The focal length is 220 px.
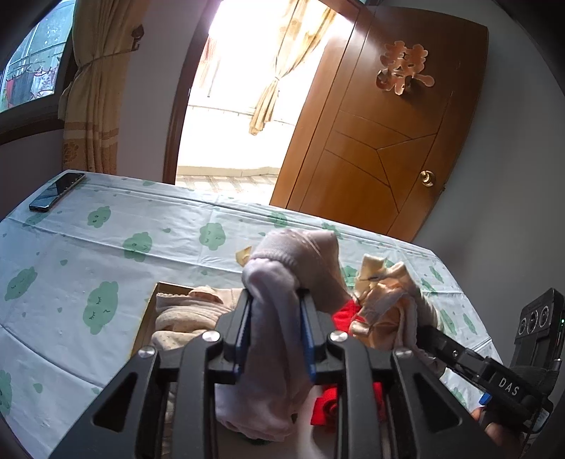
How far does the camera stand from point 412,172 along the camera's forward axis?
75.1cm

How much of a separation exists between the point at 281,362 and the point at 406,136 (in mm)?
975

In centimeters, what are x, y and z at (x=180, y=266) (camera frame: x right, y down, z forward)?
(-12.7, 3.2, 25.6)

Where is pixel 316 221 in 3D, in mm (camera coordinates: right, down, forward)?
(83, -45, 489)

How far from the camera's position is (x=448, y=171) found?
0.624m

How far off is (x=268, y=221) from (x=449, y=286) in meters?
0.526

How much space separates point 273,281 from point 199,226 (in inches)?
10.76

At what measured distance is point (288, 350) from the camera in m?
0.095

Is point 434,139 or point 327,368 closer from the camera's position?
point 327,368

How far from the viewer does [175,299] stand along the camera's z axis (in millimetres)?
166

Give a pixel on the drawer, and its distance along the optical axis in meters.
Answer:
[146,318], 0.176 meters

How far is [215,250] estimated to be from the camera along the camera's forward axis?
30.4cm

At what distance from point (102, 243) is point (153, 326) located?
0.159 metres

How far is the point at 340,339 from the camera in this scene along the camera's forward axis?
0.247 feet

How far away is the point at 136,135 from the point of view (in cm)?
68.9

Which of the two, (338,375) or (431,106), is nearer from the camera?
(338,375)

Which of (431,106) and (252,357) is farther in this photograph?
(431,106)

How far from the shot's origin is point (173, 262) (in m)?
0.257
